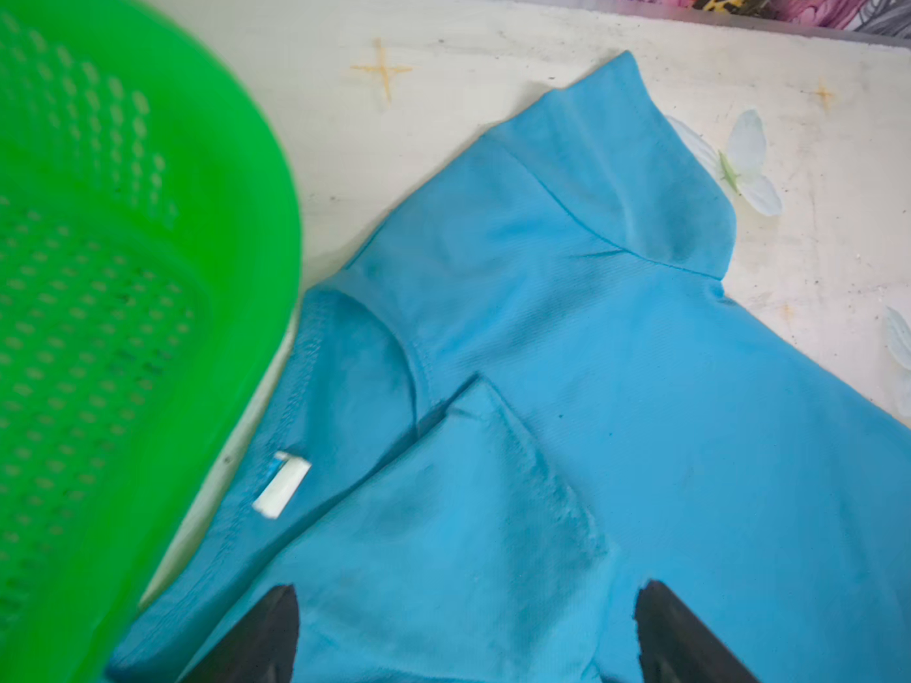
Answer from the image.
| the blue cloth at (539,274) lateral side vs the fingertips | right |
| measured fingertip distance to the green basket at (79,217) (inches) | 9 |
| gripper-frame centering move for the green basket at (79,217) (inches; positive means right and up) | (-6, 2) |
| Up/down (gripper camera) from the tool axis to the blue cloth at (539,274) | up |
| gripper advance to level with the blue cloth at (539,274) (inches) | 8 |
